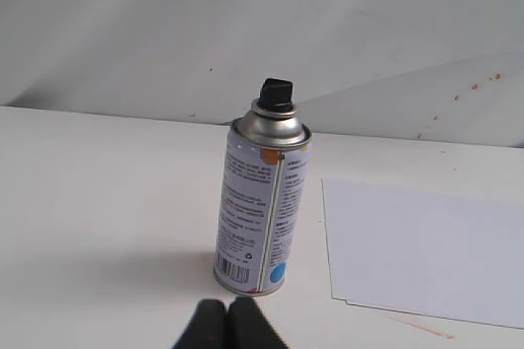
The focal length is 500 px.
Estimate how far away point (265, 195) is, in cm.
34.1
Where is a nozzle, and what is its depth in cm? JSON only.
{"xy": [274, 91], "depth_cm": 32.6}
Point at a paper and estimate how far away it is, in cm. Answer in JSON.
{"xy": [438, 249], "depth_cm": 47.8}
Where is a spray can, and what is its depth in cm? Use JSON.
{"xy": [257, 208], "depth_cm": 34.9}
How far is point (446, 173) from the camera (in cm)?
61.6
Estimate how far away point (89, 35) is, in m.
0.621
